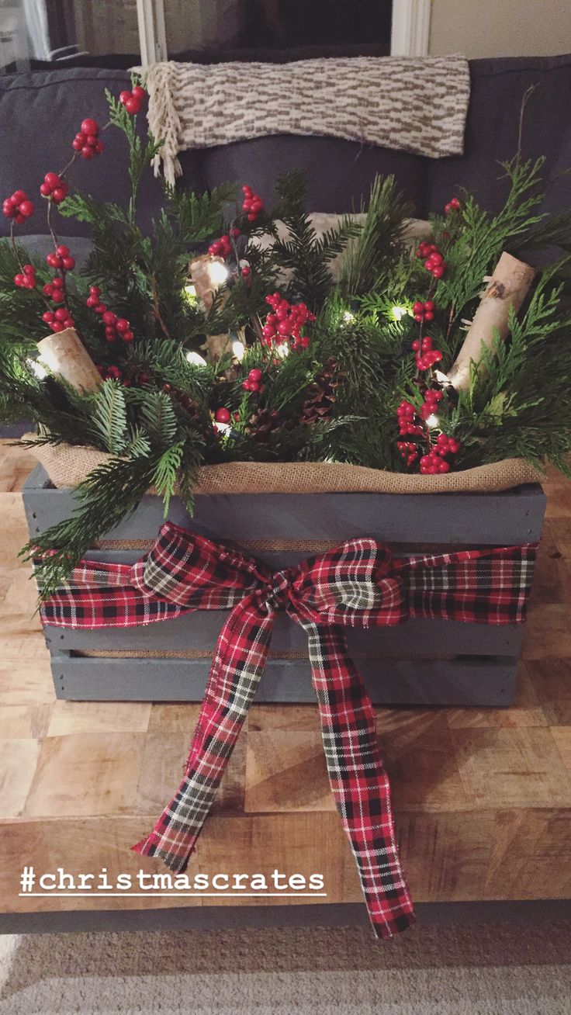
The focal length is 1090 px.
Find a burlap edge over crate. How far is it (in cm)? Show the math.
Pixel: (297, 474)
Edges: (33, 454), (541, 478)
Apparent span = √((541 − 33)² + (478 − 454)²) = 509 px
Actual span ≈ 42.2 cm
Depth = focal length × actual span ÷ apparent span = 1090 × 42.2 ÷ 509 = 90.4 cm
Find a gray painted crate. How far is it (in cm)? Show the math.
Pixel: (303, 519)
Edges: (48, 628), (538, 535)
Apparent span = √((538 − 48)² + (628 − 535)²) = 499 px
Actual span ≈ 45.3 cm
Depth = focal length × actual span ÷ apparent span = 1090 × 45.3 ÷ 499 = 99.0 cm
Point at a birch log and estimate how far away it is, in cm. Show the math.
Pixel: (492, 313)
Edges: (454, 386), (521, 261)
Apparent span = √((521 − 454)² + (386 − 261)²) = 142 px
Actual span ≈ 13.1 cm
Depth = focal length × actual span ÷ apparent span = 1090 × 13.1 ÷ 142 = 100.6 cm
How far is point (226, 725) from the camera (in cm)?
93.0
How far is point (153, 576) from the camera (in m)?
0.91
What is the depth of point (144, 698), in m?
1.03
